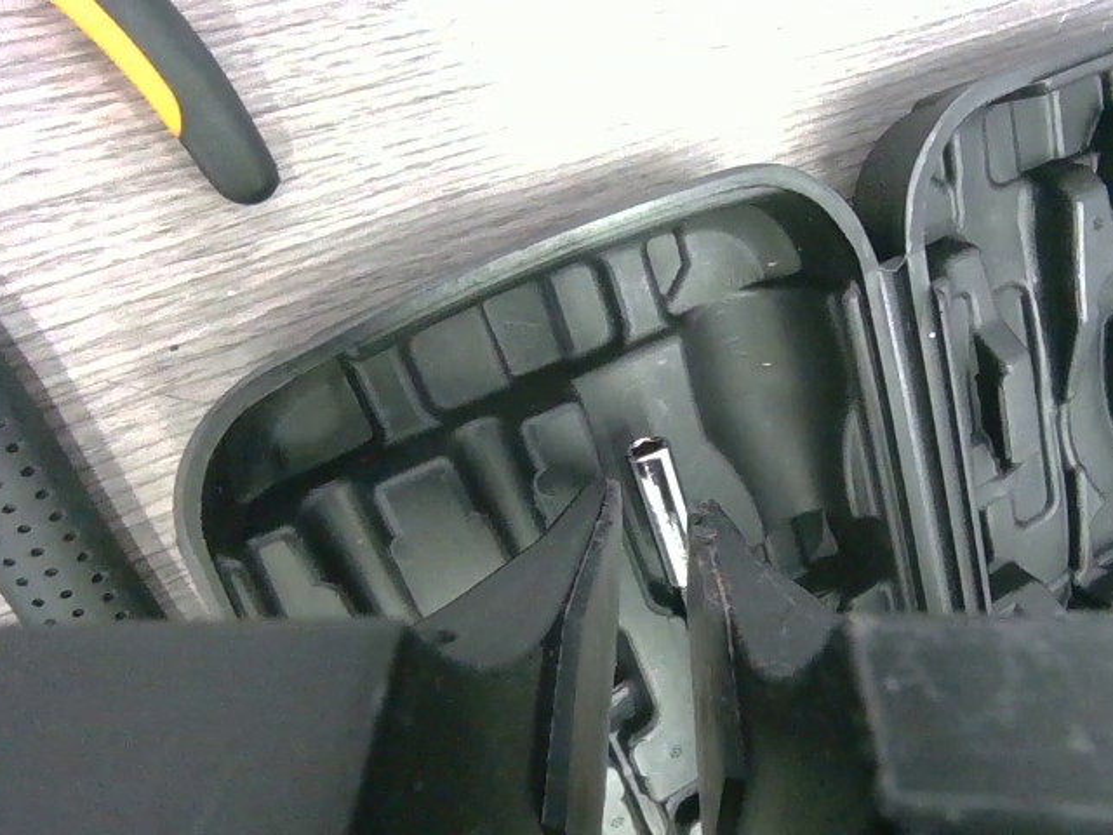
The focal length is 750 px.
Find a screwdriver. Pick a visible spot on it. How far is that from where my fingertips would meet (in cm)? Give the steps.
Where the fingertips would meet: at (649, 512), depth ≈ 14.9 cm
Screwdriver: at (141, 33), depth ≈ 11.3 cm
Forward = object depth - fingertip depth = 11.3 - 14.9 = -3.6 cm
Right of the fingertips ≈ -7.6 cm
Down from the fingertips ≈ -7.7 cm
Distance = sqrt(forward^2 + right^2 + down^2) = sqrt((-3.6)^2 + (-7.6)^2 + (-7.7)^2) = 11.4 cm
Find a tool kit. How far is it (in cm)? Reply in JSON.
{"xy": [966, 373], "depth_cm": 18.7}
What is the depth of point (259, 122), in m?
0.137
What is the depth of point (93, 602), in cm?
13.4
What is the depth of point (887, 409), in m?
0.175
